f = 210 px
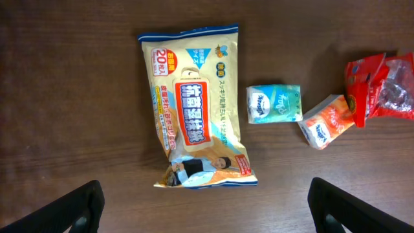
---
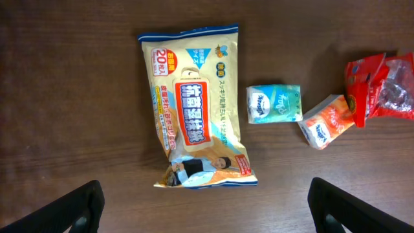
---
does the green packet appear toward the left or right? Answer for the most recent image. right
